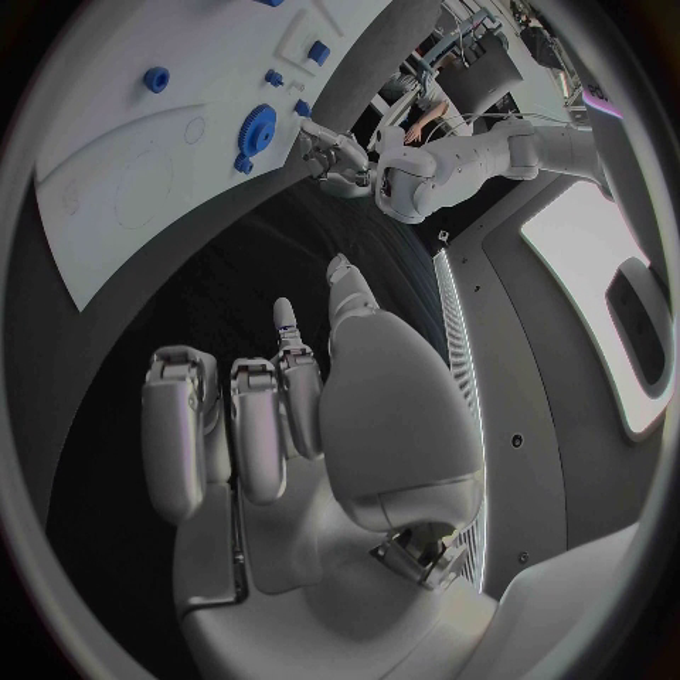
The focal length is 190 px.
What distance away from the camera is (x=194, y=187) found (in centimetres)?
15.9

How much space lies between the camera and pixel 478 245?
202.3 centimetres

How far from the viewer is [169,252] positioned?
0.187 meters

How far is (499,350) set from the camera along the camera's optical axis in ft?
4.123

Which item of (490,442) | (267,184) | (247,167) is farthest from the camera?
(490,442)

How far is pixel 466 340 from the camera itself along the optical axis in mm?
1622

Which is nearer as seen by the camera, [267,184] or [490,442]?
[267,184]

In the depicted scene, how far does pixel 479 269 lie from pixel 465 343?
862mm

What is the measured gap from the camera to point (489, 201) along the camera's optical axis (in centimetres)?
203.2

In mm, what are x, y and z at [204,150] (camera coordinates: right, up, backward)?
(-136, 159, -135)

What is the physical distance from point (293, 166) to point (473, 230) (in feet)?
9.849

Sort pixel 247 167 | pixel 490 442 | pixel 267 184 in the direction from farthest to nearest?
pixel 490 442 → pixel 267 184 → pixel 247 167

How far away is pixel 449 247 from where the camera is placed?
2.590 m

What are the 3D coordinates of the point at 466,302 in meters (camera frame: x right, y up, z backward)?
(1.491, 0.340, -1.837)

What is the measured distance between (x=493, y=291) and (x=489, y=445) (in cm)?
127.1

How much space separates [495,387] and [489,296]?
851 millimetres

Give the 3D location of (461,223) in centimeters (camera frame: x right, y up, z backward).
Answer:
(197.5, 146.2, -238.7)

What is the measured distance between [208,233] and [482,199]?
339.3cm

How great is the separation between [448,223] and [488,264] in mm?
1012

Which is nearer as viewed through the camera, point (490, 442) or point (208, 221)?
point (208, 221)

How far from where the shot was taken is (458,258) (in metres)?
2.305

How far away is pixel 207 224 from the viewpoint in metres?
0.243
